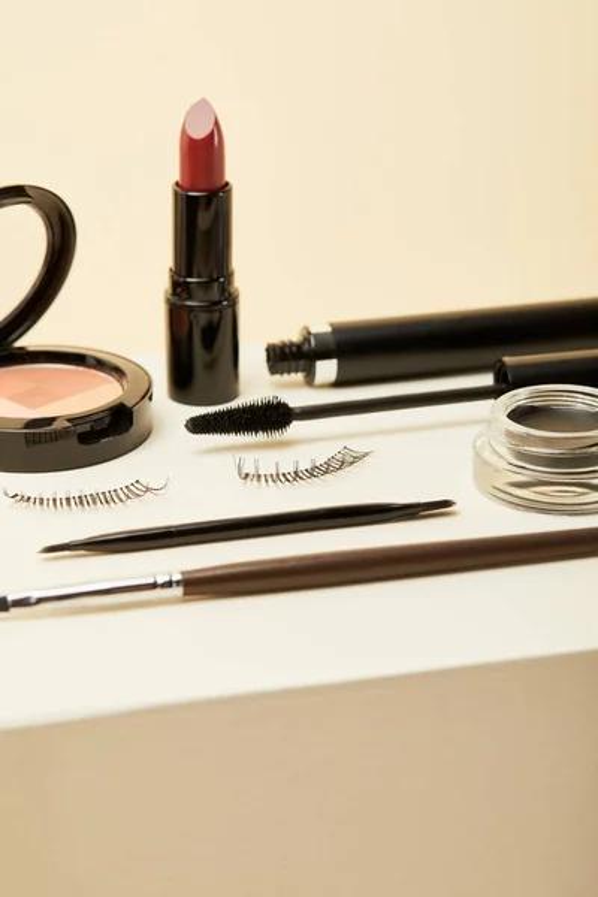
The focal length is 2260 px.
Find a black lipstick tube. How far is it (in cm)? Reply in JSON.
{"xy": [202, 301], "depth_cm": 60.2}
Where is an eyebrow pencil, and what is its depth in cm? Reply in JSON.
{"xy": [247, 526], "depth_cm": 53.3}
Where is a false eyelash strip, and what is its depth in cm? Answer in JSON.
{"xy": [298, 470], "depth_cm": 57.1}
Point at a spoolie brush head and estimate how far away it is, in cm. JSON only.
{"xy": [244, 420], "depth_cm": 57.3}
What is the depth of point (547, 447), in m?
0.55
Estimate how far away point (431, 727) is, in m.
0.49
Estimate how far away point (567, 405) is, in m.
0.57
